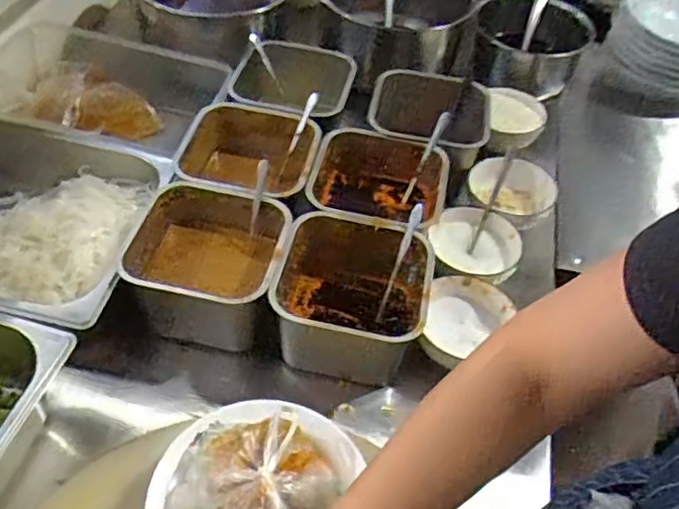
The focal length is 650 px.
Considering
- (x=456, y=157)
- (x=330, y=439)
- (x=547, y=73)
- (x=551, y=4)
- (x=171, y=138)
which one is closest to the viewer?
(x=330, y=439)

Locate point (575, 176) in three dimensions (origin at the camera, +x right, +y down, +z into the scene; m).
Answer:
(0.357, -0.118, 0.983)

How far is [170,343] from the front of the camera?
72.2 centimetres

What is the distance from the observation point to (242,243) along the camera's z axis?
2.504 feet

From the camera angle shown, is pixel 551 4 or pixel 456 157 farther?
pixel 551 4

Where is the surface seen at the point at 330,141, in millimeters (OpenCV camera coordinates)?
(-12, -149, 852)

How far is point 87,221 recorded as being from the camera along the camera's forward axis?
735 millimetres

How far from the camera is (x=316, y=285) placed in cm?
76.3

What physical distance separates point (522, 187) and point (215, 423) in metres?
0.532

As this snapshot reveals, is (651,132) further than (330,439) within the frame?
Yes

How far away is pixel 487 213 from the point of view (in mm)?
838

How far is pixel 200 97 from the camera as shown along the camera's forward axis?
0.998 metres

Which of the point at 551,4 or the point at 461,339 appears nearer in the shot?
the point at 461,339

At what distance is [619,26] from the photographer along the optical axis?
1.084 metres

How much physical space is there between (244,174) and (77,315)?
33.8 centimetres

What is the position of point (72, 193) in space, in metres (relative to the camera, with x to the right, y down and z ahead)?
(-0.322, -0.074, 0.785)

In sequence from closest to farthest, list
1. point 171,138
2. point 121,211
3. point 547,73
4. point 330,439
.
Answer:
point 330,439 → point 121,211 → point 171,138 → point 547,73

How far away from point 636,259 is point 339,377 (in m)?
0.413

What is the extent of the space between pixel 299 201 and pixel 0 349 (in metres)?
0.357

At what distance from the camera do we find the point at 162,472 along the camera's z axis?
57.2cm

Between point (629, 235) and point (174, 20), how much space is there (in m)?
0.731

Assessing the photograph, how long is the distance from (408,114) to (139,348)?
0.510 meters

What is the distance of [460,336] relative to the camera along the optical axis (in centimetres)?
75.4
